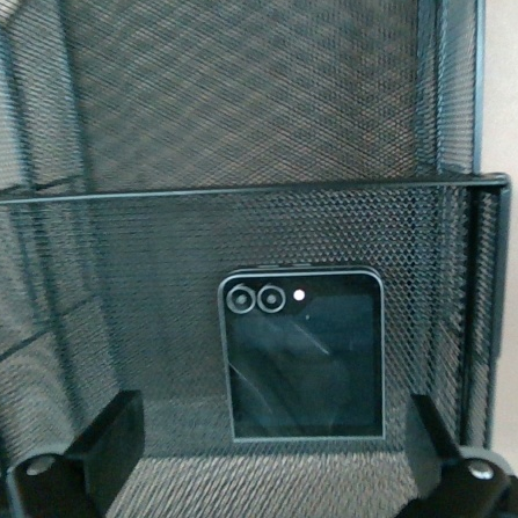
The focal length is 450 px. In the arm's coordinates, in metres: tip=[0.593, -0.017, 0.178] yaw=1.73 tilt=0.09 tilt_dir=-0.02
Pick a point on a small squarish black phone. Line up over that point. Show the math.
Small squarish black phone: pixel (304, 356)
Going straight down, the gripper lands at: (286, 351)
Offset right in the image ≈ 0.009 m
Offset up in the image ≈ -0.002 m
Image right, in the arm's axes = (cos(yaw), sin(yaw)) = (cos(1.73), sin(1.73)) = (-0.159, 0.987)
Image up, in the arm's axes = (-sin(yaw), cos(yaw)) = (-0.987, -0.159)
Move = offset right × image right + offset up × image up = 0.009 × (-0.159, 0.987) + (-0.002) × (-0.987, -0.159) = (0.001, 0.009) m
Goal = tip + move = (0.593, -0.017) + (0.001, 0.009) = (0.594, -0.008) m
Distance to move = √(0.001² + 0.009²) = 0.009 m
Lined up already (within 0.02 m)? 0.009 < 0.02, so yes
